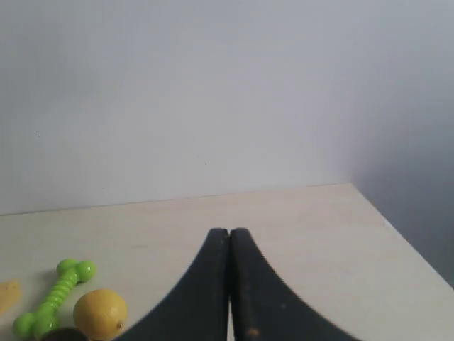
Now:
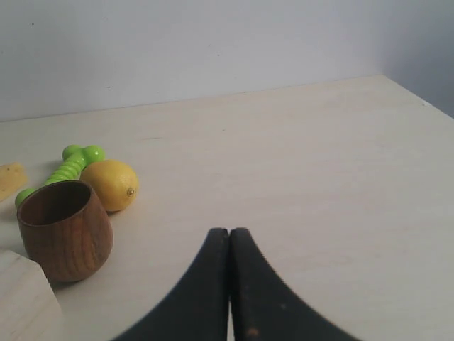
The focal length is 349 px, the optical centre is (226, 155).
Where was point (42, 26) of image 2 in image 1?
[47, 137]
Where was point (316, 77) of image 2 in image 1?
[292, 183]
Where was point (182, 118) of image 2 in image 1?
[169, 223]
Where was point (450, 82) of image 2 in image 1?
[411, 190]
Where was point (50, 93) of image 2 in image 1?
[47, 190]
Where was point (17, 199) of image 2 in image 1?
[15, 327]
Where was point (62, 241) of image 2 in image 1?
out of view
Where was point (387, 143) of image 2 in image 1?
[350, 270]
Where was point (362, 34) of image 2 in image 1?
[332, 151]
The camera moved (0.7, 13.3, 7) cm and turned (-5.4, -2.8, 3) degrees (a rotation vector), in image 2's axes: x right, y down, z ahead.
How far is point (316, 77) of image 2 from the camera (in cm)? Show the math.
In image 1: (292, 183)
Lens distortion: small
With the camera's turn undone = (292, 183) rotated by (5.4, 2.8, -3) degrees = (310, 146)
Disparity in y = 146 - 77 = 69 px
Pixels from centre = 146 - 155 = -9 px
Depth = (focal length * move down - pixels from centre * move ahead) / disparity = (349 * 13.3 - (-9) * 7) / 69 = (4641.7 - (-63)) / 69 = 4704.7 / 69 = 68.2 cm
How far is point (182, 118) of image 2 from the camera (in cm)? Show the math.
In image 1: (169, 223)
Lens distortion: small
With the camera's turn undone = (169, 223) rotated by (5.4, 2.8, -3) degrees = (190, 191)
Disparity in y = 191 - 118 = 73 px
Pixels from centre = 191 - 155 = 36 px
Depth = (focal length * move down - pixels from centre * move ahead) / disparity = (349 * 13.3 - 36 * 7) / 73 = (4641.7 - 252) / 73 = 4389.7 / 73 = 60.1 cm
